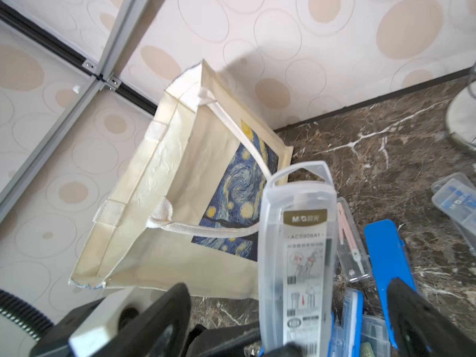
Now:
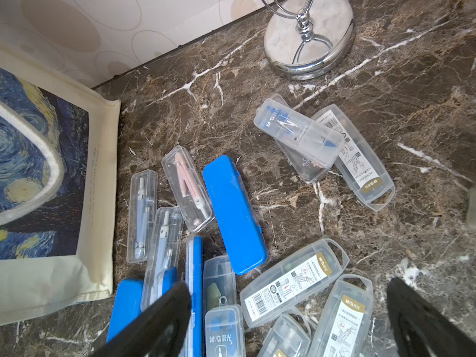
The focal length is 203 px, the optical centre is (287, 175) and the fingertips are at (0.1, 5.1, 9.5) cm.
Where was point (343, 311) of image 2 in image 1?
out of view
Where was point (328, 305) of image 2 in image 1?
out of view
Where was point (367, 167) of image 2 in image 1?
out of view
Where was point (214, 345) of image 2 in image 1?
out of view
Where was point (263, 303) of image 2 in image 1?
out of view
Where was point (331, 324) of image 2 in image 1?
out of view
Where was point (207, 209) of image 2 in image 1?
[363, 264]
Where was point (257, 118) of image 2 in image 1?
[436, 197]
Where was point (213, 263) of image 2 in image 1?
[367, 321]
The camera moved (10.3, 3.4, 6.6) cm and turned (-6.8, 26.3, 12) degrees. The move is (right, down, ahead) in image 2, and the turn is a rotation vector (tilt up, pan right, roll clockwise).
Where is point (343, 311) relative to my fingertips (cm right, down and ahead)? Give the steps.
Match in image 1: out of view, so can't triangulate
Depth by eye: about 21.4 cm
Right of the camera: about 6.0 cm
Down from the camera: about 13.4 cm
Offset = (right, down, depth) - fingertips = (6.0, 13.4, 21.4) - (0.1, 5.1, 9.5) = (5.9, 8.3, 11.9) cm
If I closed now, would that point be between the fingertips? no
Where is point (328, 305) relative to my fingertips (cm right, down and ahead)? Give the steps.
Match in image 1: out of view, so can't triangulate
Depth by eye: about 22.3 cm
Right of the camera: about 4.6 cm
Down from the camera: about 13.3 cm
Offset = (right, down, depth) - fingertips = (4.6, 13.3, 22.3) - (0.1, 5.1, 9.5) = (4.5, 8.2, 12.8) cm
If I closed now, would that point be between the fingertips? no
